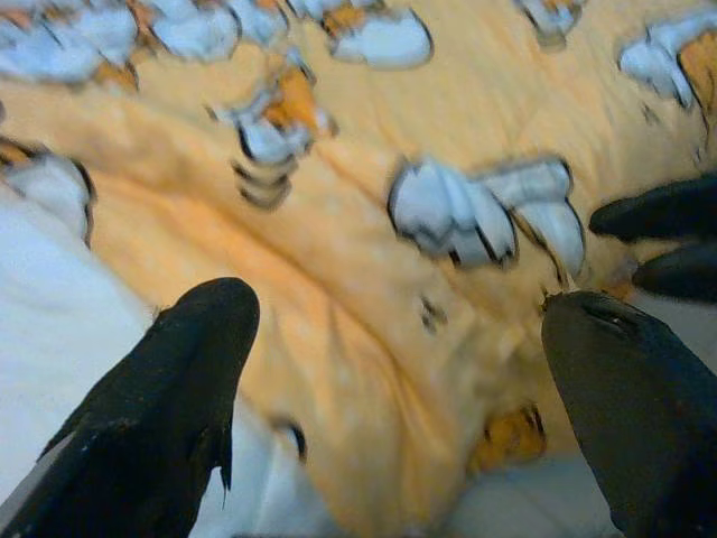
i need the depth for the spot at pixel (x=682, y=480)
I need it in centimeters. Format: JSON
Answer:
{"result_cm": 6.1}
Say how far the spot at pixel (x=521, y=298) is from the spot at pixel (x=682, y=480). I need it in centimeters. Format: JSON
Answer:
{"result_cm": 32.2}
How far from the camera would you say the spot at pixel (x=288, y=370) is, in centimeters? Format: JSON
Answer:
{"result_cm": 29.2}
